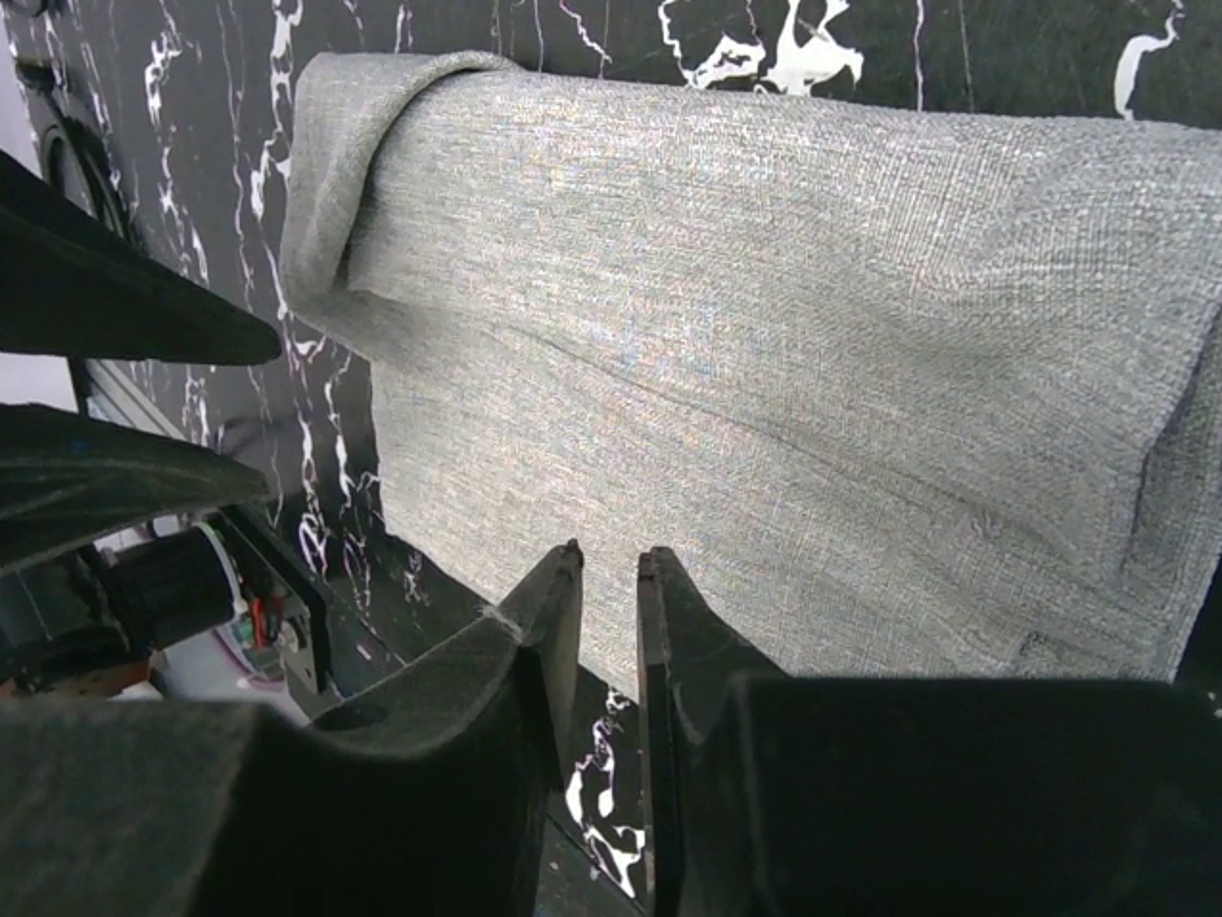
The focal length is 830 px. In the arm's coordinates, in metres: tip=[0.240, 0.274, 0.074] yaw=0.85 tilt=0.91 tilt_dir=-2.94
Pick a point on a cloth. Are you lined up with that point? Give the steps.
Cloth: pixel (856, 350)
Going straight down, the gripper lands at: (773, 485)
Gap right in the image ≈ 0.018 m
Gap up in the image ≈ 0.033 m
Image right, in the arm's axes = (cos(yaw), sin(yaw)) = (cos(0.85), sin(0.85)) = (0.660, 0.751)
Image up, in the arm's axes = (-sin(yaw), cos(yaw)) = (-0.751, 0.660)
Move = gap right * image right + gap up * image up = 0.018 * (0.660, 0.751) + 0.033 * (-0.751, 0.660) = (-0.013, 0.035) m
Target = tip + move = (0.240, 0.274) + (-0.013, 0.035) = (0.227, 0.309) m
Distance to move = sqrt((-0.013)^2 + 0.035^2) = 0.037 m
Lined up (within 0.02 m)? 0.037 >= 0.02, so no
